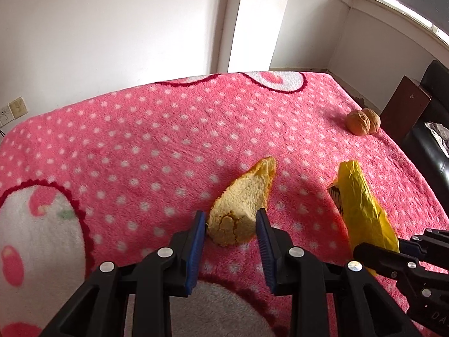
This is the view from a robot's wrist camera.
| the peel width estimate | 2.8 cm. |
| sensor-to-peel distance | 12.2 cm. |
